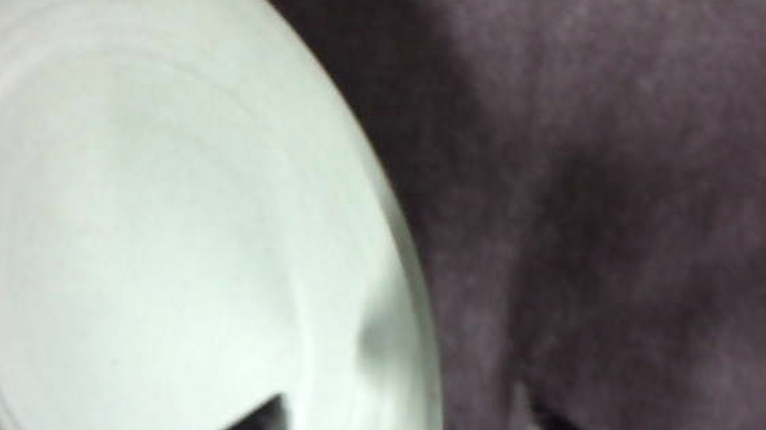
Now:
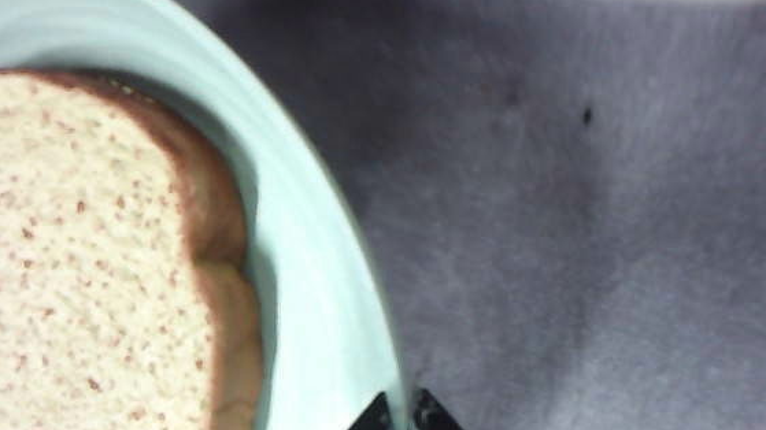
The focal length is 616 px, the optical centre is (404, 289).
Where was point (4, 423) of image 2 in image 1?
out of view
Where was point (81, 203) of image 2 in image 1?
out of view
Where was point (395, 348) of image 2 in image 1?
moved
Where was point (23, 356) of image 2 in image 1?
out of view
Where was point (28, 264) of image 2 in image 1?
out of view
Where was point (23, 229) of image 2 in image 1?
out of view
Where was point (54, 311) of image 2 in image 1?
out of view
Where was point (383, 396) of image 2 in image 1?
on the gripper
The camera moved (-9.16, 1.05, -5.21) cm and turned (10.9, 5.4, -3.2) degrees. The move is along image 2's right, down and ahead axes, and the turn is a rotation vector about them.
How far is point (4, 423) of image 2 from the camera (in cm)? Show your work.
In image 1: out of view, so can't triangulate
Depth ≈ 18.2 cm
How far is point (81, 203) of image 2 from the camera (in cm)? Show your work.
In image 1: out of view, so can't triangulate
Depth ≈ 16.0 cm
